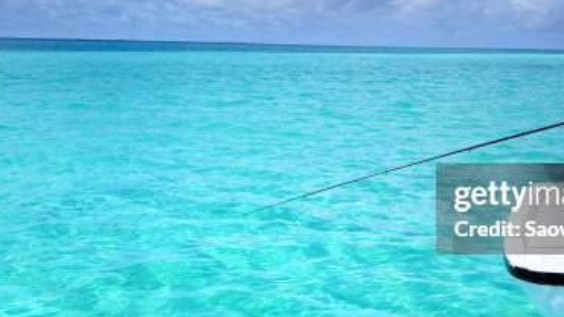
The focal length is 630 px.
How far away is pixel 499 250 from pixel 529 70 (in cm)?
7294

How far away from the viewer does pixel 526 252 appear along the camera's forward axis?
473 centimetres

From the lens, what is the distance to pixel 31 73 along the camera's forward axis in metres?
49.3

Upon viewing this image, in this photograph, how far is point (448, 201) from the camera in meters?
10.4

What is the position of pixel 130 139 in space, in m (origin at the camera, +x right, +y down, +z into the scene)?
(-4.12, -0.54, 17.86)

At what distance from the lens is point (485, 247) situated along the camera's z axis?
801 cm

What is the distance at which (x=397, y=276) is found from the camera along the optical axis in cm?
718

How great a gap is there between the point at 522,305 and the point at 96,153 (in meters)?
11.8

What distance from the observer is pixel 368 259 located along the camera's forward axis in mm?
7734

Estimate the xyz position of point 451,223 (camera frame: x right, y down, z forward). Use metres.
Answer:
(2.53, 0.97, 9.24)

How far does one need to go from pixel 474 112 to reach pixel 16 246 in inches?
774

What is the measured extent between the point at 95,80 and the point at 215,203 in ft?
118

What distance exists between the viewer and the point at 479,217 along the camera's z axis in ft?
30.5

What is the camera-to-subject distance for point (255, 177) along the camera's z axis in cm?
1269

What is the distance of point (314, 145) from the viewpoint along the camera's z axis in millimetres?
16405

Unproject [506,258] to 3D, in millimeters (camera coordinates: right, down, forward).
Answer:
(1722, 769, 4730)

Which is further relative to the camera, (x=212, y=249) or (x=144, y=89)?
(x=144, y=89)

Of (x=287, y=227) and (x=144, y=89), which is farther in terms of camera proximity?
(x=144, y=89)

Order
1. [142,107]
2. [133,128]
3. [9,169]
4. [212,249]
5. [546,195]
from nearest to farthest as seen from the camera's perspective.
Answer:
[546,195] → [212,249] → [9,169] → [133,128] → [142,107]

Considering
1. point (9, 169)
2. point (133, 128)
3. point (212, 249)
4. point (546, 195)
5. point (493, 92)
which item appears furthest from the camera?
point (493, 92)

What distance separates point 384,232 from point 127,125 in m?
13.7

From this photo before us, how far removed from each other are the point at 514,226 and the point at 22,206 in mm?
8071
